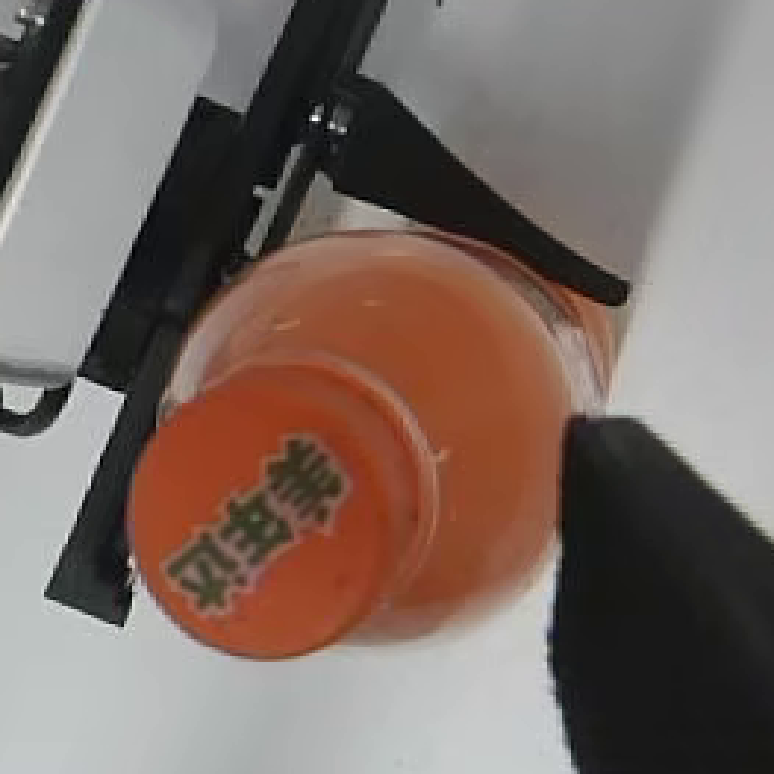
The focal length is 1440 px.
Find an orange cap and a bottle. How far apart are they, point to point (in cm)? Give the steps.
Orange cap: pixel (272, 519), depth ≈ 17.9 cm
Bottle: pixel (345, 478), depth ≈ 17.8 cm
Offset in the image plane ≈ 1.0 cm
Depth offset = 17.9 − 17.8 = 0.1 cm
Straight-line distance = √(offset in the image plane² + depth offset²) = √(1.0² + 0.1²) = 1.0 cm
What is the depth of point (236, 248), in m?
0.35
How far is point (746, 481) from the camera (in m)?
0.41
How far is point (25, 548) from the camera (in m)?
0.47
